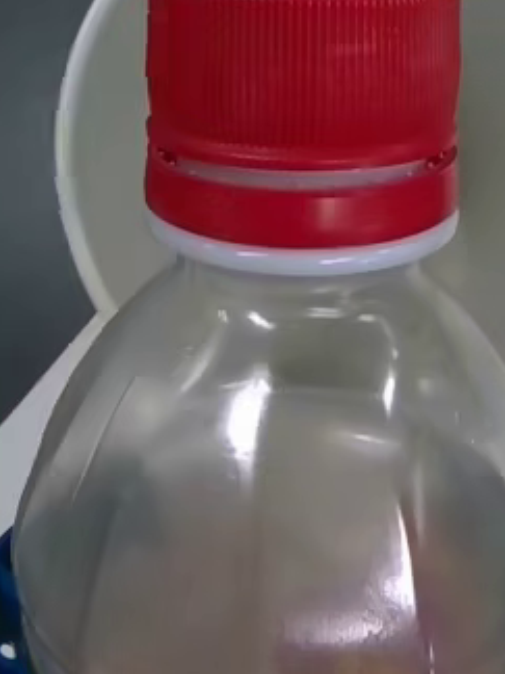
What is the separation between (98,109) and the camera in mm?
275

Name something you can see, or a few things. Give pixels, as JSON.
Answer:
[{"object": "plastic bottle", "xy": [298, 496]}]

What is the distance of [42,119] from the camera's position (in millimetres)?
1237

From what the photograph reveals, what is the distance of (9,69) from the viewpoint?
1243 mm

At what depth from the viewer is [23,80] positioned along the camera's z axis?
1.240 m
